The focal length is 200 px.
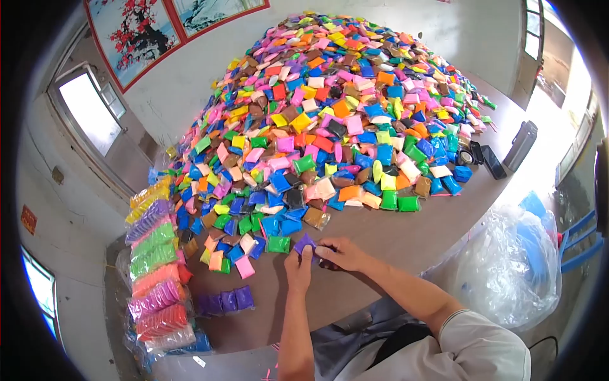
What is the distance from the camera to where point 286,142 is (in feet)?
2.002

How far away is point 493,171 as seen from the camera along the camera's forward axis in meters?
0.494

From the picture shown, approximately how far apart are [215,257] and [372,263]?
1.438 ft

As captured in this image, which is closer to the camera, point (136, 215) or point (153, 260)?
point (153, 260)

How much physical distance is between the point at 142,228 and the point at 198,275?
1.014 feet

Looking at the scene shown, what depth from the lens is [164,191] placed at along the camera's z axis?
22.95 inches

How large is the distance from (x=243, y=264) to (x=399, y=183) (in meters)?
0.512

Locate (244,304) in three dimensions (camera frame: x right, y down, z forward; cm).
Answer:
(-18.5, 31.0, 42.5)

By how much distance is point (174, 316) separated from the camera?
315 mm

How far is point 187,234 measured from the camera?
583 millimetres

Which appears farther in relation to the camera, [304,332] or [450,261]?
[450,261]

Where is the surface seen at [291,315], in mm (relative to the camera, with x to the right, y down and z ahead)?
(-51, 282, 362)

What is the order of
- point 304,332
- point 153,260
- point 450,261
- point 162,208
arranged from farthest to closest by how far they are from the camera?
point 450,261 > point 162,208 > point 153,260 > point 304,332

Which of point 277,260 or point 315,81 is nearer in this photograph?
point 277,260

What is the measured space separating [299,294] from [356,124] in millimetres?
509

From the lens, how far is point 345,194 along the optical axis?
0.536m

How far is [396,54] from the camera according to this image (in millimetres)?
634

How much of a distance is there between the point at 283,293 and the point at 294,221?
0.667 feet

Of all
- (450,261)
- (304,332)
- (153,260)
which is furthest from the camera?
(450,261)

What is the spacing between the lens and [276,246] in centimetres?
50.2

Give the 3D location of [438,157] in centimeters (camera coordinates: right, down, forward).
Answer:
(40.7, -10.0, 53.8)

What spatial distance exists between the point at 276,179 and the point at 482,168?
2.378 feet

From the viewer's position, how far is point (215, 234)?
1.810ft
